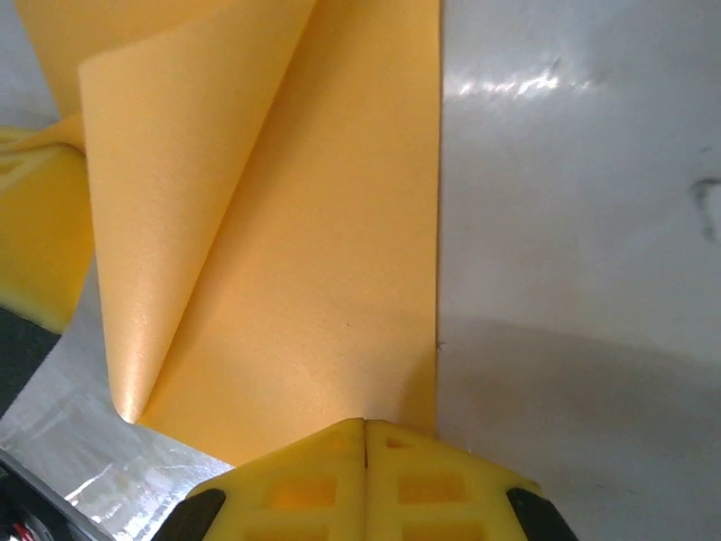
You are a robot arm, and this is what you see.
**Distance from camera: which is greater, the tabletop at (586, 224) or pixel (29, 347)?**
Pixel (29, 347) sits farther back.

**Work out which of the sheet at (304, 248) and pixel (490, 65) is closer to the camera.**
Pixel (490, 65).

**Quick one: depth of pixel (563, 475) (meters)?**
Around 0.073 meters.

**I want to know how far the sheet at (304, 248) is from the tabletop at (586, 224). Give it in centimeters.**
The distance is about 4.7 centimeters.

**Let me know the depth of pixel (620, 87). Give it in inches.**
That's 1.9 inches.

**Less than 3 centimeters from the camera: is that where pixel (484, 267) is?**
no

